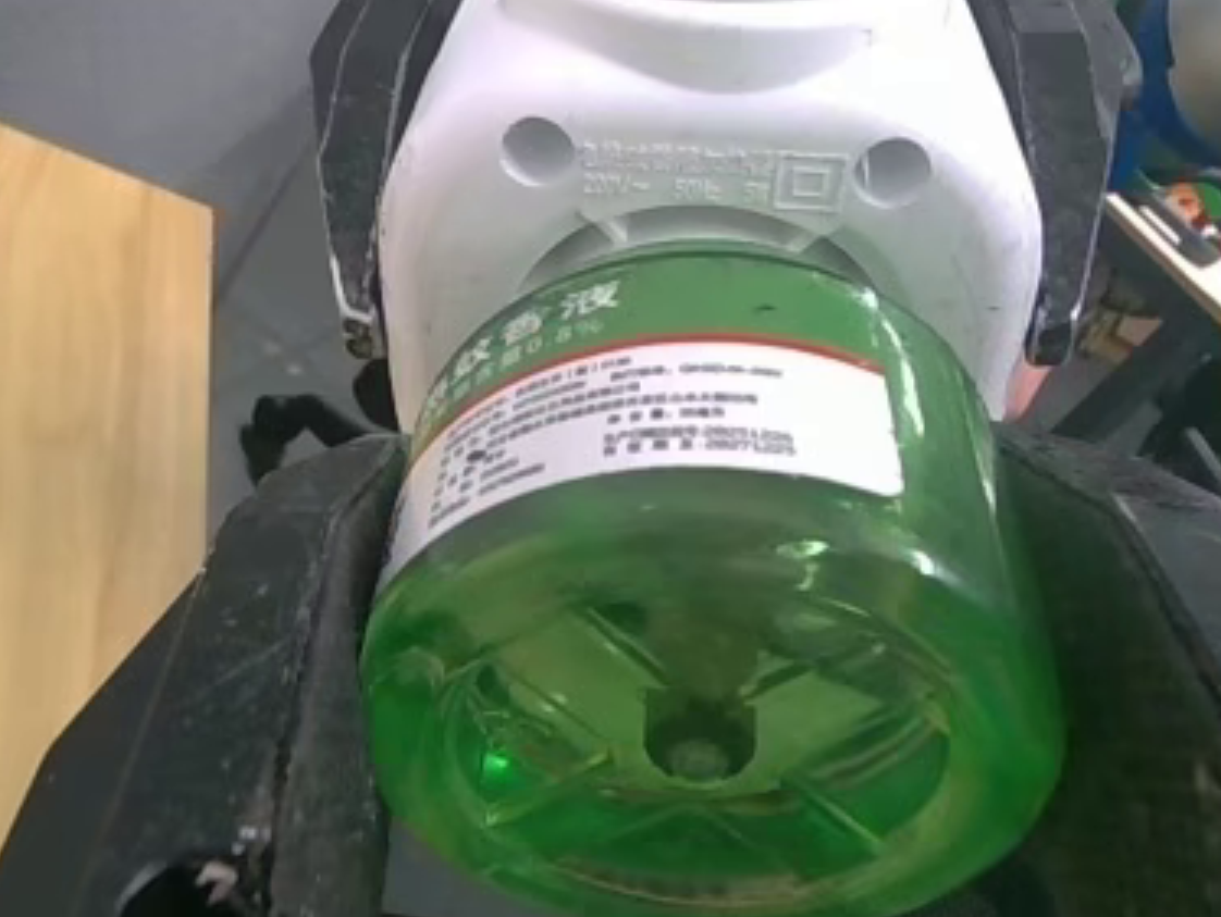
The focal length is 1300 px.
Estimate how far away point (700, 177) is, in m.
0.092
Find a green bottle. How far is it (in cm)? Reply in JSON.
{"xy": [703, 667], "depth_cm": 7.2}
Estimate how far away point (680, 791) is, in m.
0.078
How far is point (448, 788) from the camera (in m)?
0.077
